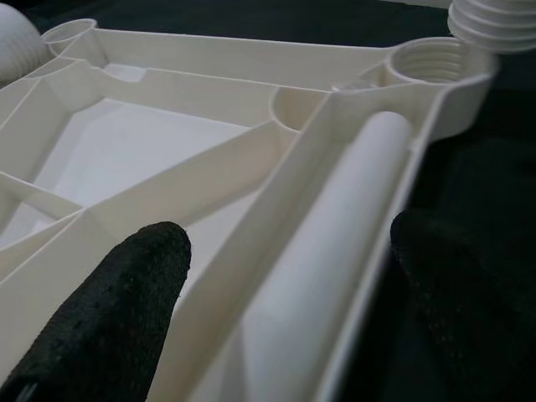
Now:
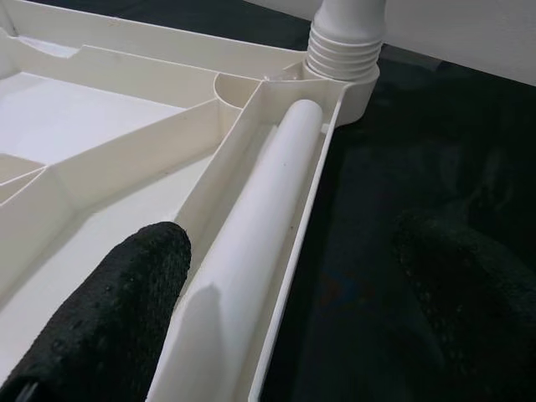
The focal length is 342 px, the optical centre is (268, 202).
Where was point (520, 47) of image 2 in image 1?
out of view
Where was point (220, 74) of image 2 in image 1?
[281, 87]
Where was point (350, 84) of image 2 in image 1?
[450, 86]
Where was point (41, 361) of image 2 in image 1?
on the gripper
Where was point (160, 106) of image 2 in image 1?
[221, 126]
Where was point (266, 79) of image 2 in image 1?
[335, 89]
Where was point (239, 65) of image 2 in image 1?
[311, 72]
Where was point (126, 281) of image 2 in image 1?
on the gripper
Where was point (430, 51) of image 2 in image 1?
out of view
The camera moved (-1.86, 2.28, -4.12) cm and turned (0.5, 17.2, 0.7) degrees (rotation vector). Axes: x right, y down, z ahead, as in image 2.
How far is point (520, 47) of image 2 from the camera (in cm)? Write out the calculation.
Same point in image 1: out of view, so can't triangulate
Depth: about 36.2 cm
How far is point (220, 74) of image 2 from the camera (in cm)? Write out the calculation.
Same point in image 1: (281, 87)
Lens distortion: small
With the camera's turn undone = (281, 87) rotated by (-0.5, -17.2, -0.7) degrees = (175, 87)
Shift in x = 175 - 220 = -45 px
Pixels from centre = 175 - 268 = -93 px
Depth = (focal length * move right - pixels from centre * move ahead) / shift = (342 * (-1.86) - (-93) * (-4.12)) / (-45) = (-636.12 - 383.16) / (-45) = -1019.28 / (-45) = 22.7 cm
